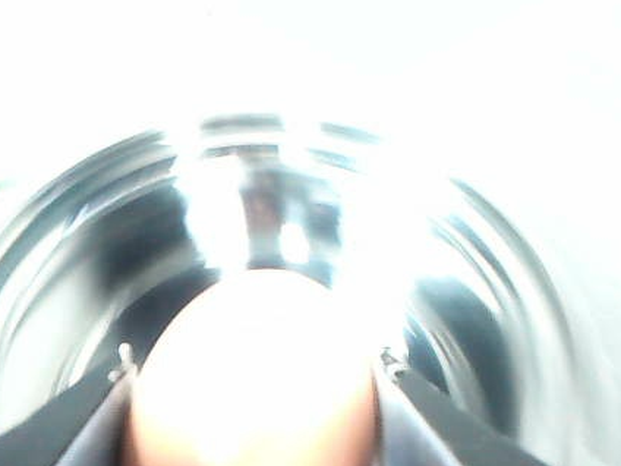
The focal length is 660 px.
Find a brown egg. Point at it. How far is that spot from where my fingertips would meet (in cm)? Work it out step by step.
Where the fingertips would meet: at (249, 364), depth ≈ 13.4 cm
Brown egg: at (249, 435), depth ≈ 10.1 cm
Forward = object depth − fingertip depth = 10.1 − 13.4 = -3.3 cm
Right of the fingertips ≈ 0.0 cm
Down from the fingertips ≈ 0.5 cm
Straight-line distance = √(forward² + right² + down²) = √((-3.3)² + 0.0² + 0.5²) = 3.3 cm
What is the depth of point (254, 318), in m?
0.116
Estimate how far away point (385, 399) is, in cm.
12.3
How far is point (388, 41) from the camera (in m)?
0.478
